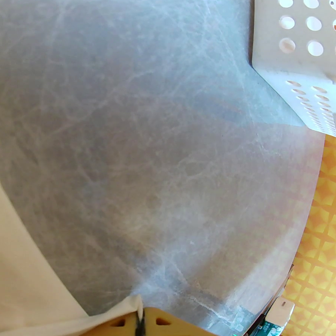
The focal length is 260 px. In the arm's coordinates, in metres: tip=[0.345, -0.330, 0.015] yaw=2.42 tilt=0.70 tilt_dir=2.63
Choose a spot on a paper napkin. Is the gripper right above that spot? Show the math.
Paper napkin: at (3, 272)
Where the gripper would land: (114, 298)
Gap right in the picture ≈ -0.038 m
Gap up in the picture ≈ 0.034 m
Picture right, in the arm's axes = (cos(yaw), sin(yaw)) = (cos(2.42), sin(2.42)) = (-0.751, 0.661)
Picture up, in the arm's axes = (-sin(yaw), cos(yaw)) = (-0.661, -0.751)
Move = gap right * picture right + gap up * picture up = -0.038 * (-0.751, 0.661) + 0.034 * (-0.661, -0.751) = (0.006, -0.051) m
Target = tip + move = (0.345, -0.330) + (0.006, -0.051) = (0.351, -0.381) m
Distance to move = sqrt(0.006^2 + (-0.051)^2) = 0.051 m
Lined up (within 0.02 m)? 0.051 >= 0.02, so no
